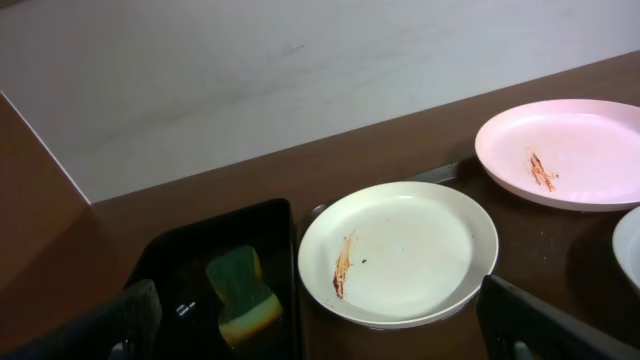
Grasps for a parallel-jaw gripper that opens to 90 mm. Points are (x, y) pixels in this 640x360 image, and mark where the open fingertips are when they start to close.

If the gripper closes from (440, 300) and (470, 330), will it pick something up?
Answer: Yes

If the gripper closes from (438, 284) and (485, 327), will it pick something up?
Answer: Yes

